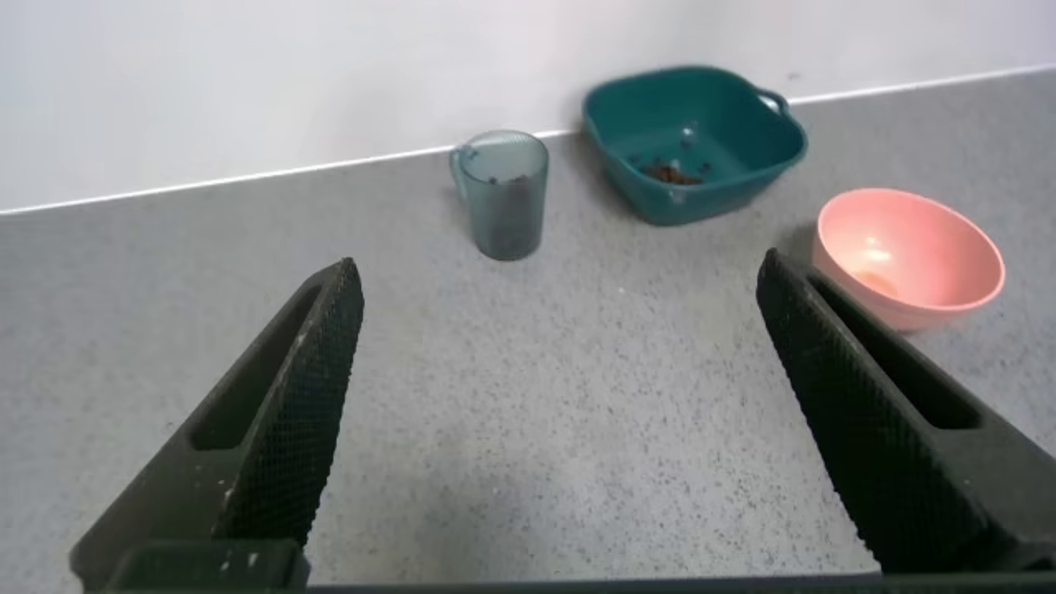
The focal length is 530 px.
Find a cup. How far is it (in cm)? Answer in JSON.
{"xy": [500, 162], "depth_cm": 54.6}
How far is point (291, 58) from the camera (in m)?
0.581
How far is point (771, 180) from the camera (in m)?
0.529
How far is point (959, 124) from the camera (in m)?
0.688
